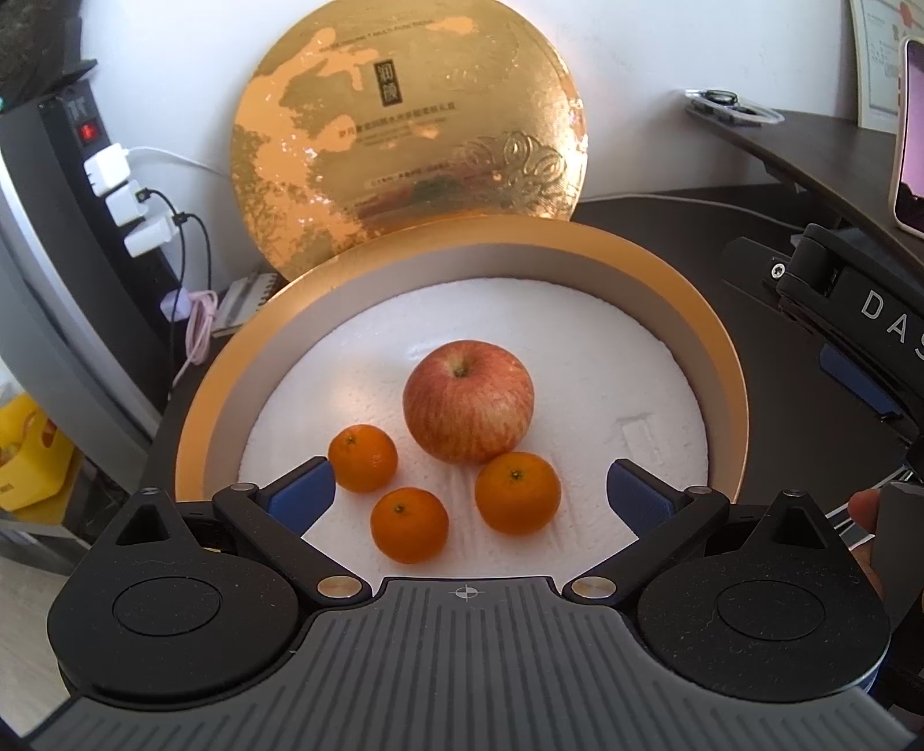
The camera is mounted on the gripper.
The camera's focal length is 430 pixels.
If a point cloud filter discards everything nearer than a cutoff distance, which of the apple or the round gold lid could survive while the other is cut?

the round gold lid

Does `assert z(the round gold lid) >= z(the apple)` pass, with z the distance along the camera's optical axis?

yes

